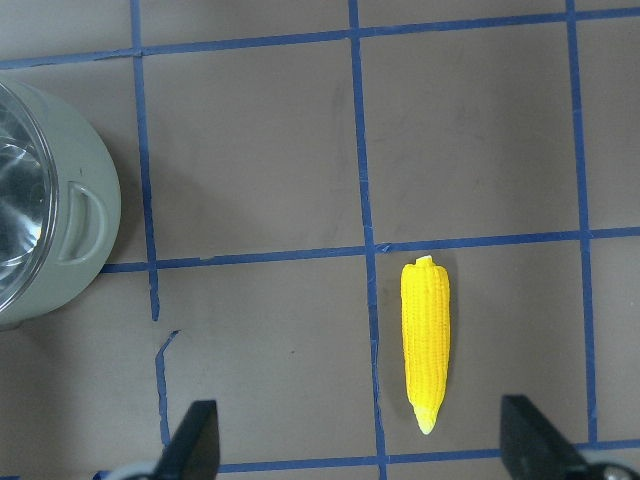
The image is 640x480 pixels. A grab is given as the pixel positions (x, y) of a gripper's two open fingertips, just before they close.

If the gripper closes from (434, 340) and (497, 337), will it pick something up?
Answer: No

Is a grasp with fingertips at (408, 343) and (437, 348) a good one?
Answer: No

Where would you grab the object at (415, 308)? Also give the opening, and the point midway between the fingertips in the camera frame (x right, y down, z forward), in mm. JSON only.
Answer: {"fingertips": [[392, 341], [456, 340]], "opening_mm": 69, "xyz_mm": [112, 108, 506]}

